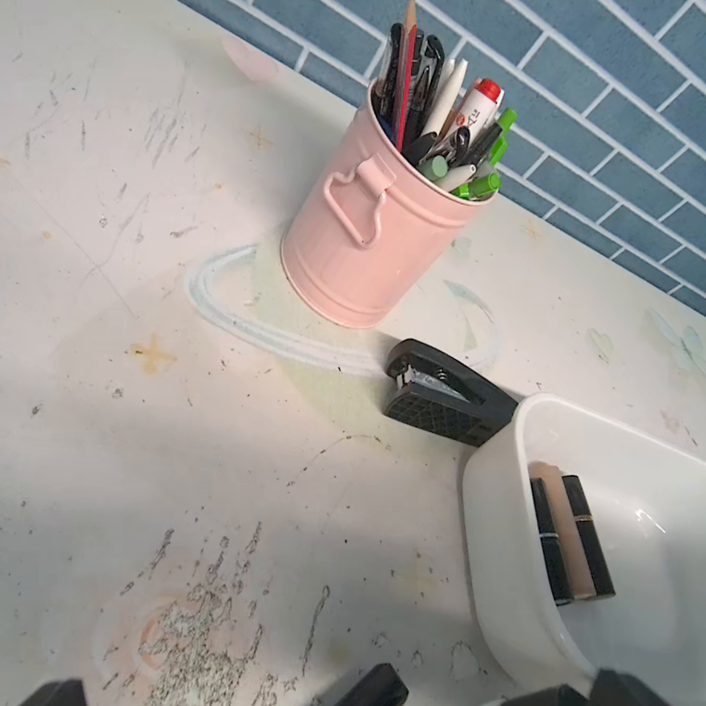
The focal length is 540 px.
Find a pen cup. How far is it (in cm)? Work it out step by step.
Location: (372, 228)
Endpoints: (318, 179), (423, 273)
Size in pixels = √((423 − 318)² + (273 − 179)²) = 141 px
Actual size ≈ 8.3 cm
Distance from the camera = focal length × actual size ÷ size in pixels = 540 × 8.3 ÷ 141 = 31.8 cm
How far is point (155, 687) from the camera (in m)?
0.217
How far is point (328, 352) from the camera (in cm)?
34.9
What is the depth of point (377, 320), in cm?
38.3
